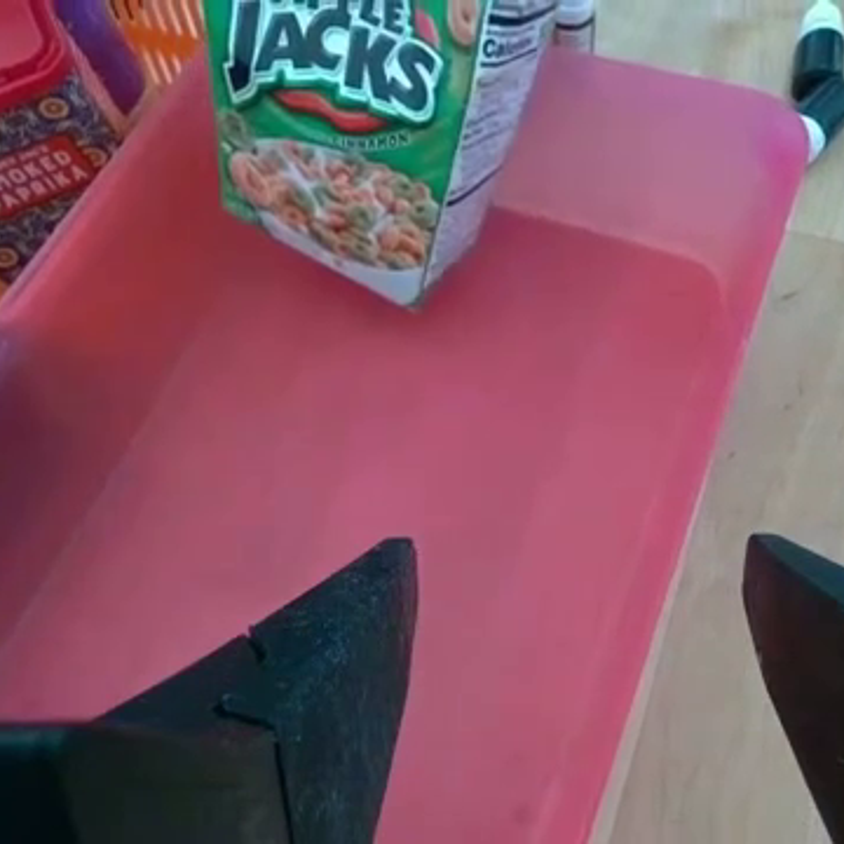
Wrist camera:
If each half of the frame held a separate inventory, which half's inventory, left or right, would be missing the pink tray at (200, 420)?
Answer: right
Which vertical edge of the picture, right or left, is furthest from the pink tray at (200, 420)?
Answer: right
